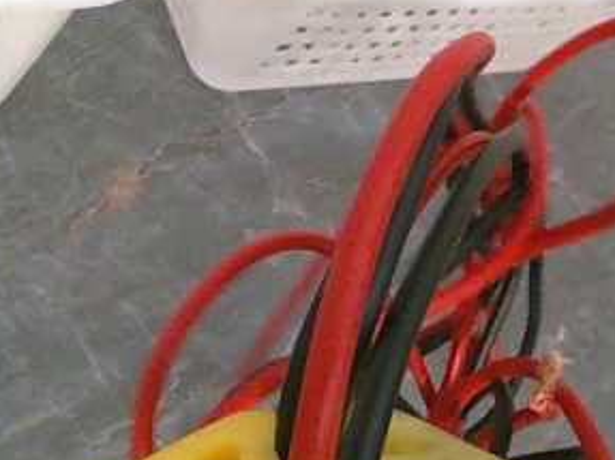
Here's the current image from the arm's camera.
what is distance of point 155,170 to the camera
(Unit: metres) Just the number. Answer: 0.327
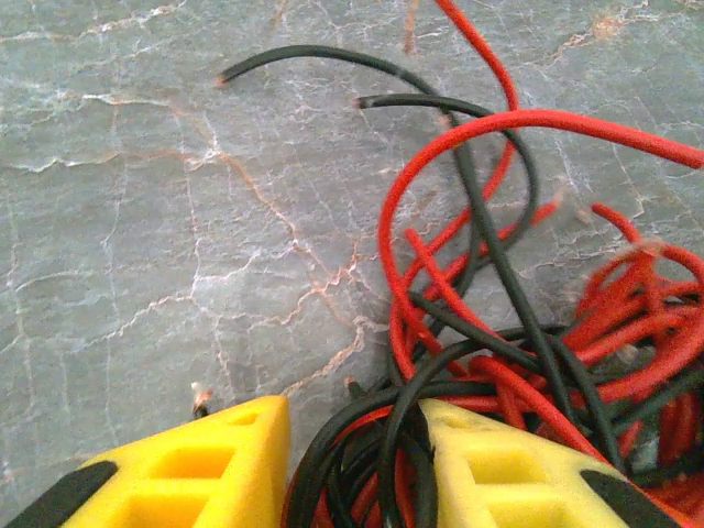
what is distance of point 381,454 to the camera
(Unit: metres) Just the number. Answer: 0.089
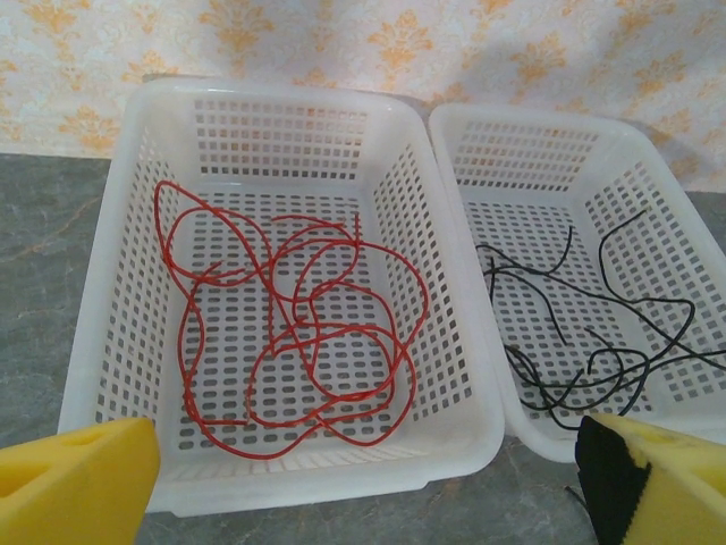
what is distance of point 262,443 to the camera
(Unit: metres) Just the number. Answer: 0.347
